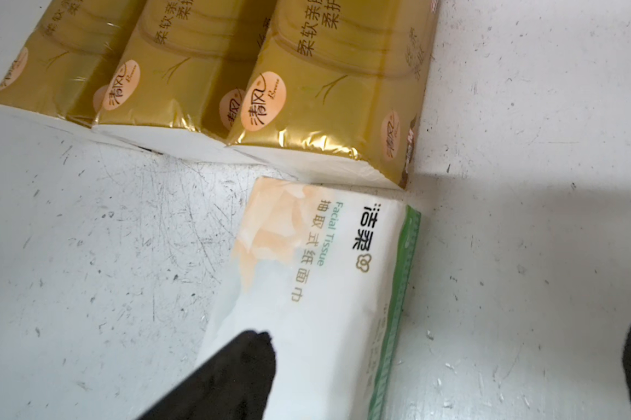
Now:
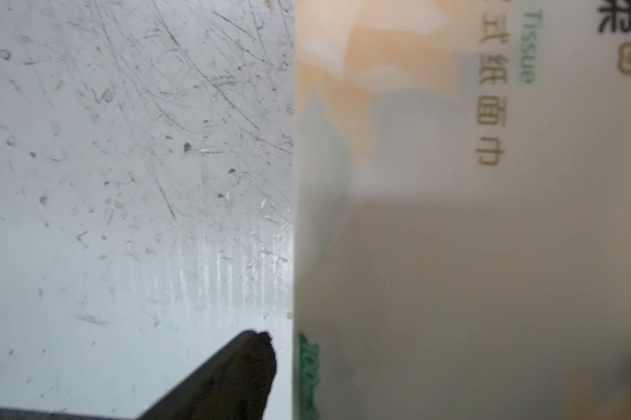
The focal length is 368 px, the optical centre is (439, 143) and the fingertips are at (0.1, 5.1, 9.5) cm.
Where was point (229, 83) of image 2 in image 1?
[208, 243]
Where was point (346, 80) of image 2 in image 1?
[250, 251]
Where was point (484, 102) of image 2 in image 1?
[300, 271]
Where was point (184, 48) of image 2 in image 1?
[194, 221]
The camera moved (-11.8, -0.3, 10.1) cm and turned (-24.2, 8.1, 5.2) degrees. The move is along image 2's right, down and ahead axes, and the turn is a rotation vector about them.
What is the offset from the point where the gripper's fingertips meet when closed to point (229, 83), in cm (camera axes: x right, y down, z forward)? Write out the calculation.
Match in image 1: (208, 243)
Lens distortion: small
With the camera's turn undone = (208, 243) rotated by (24.2, -8.1, -5.2) degrees = (142, 111)
Disparity in x = 142 - 229 = -87 px
Pixels from centre = 142 - 439 = -297 px
Depth = (focal length * move right - pixels from centre * move ahead) / disparity = (368 * (-11.8) - (-297) * 10.1) / (-87) = (-4342.4 - (-2999.7)) / (-87) = -1342.7 / (-87) = 15.4 cm
Right of the camera ≈ -8.9 cm
Down from the camera ≈ -2.3 cm
From the fingertips = (right, down, depth) - fingertips = (-8.9, -2.3, 15.4) - (0.1, 5.1, 9.5) = (-9.0, -7.4, 5.9) cm
Between the fingers? no
